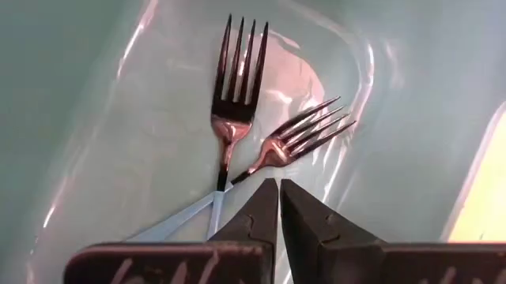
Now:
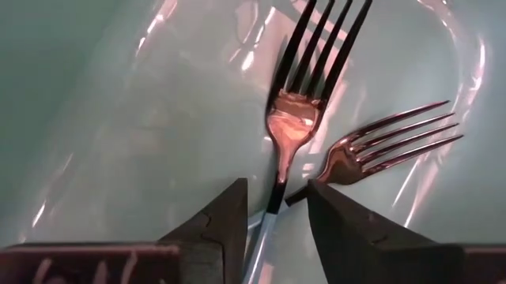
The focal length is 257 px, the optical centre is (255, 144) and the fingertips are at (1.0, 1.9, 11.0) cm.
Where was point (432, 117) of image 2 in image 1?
[332, 110]
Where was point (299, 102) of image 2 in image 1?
[234, 108]
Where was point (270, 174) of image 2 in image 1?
[217, 162]
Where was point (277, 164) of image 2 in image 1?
[221, 155]
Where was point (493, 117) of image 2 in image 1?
[387, 105]
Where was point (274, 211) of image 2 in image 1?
[221, 189]
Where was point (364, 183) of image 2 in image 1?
[294, 164]
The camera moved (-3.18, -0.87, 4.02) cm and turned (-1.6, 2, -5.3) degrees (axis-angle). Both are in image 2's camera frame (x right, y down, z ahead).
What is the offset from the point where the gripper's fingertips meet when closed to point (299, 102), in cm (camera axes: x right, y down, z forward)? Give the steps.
Match in image 1: (234, 108)
Lens distortion: small
With the camera's turn undone = (234, 108) rotated by (1.6, -2, 5.3) degrees = (229, 98)
Shift in x = 229 - 299 = -70 px
Pixels from centre = 229 - 255 = -26 px
Depth = (focal length × move right - pixels from centre × move ahead) / shift = (257 × (-3.18) - (-26) × 4.02) / (-70) = (-817.26 - (-104.52)) / (-70) = -712.74 / (-70) = 10.2 cm
Right of the camera = (x - centre x) × depth / focal length = (299 - 255) × 10.2 / 257 = 1.7 cm
Down from the camera = (y - centre y) × depth / focal length = (102 - 144) × 10.2 / 257 = -1.7 cm
From the fingertips = (right, down, depth) - fingertips = (1.7, -1.7, 10.2) - (1.0, 1.9, 11.0) = (0.7, -3.6, -0.8) cm
Would the fingertips close on that exact spot? no
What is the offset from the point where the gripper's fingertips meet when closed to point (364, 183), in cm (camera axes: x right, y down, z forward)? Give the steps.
Match in image 1: (294, 164)
Lens distortion: small
With the camera's turn undone = (294, 164) rotated by (1.6, -2, 5.3) degrees = (283, 160)
Shift in x = 283 - 364 = -81 px
Pixels from centre = 283 - 255 = 28 px
Depth = (focal length × move right - pixels from centre × move ahead) / shift = (257 × (-3.18) - 28 × 4.02) / (-81) = (-817.26 - 112.56) / (-81) = -929.82 / (-81) = 11.5 cm
Right of the camera = (x - centre x) × depth / focal length = (364 - 255) × 11.5 / 257 = 4.9 cm
Down from the camera = (y - centre y) × depth / focal length = (183 - 144) × 11.5 / 257 = 1.7 cm
From the fingertips = (right, down, depth) - fingertips = (4.9, 1.7, 11.5) - (1.0, 1.9, 11.0) = (3.9, -0.2, 0.5) cm
Would the fingertips close on that exact spot? maybe
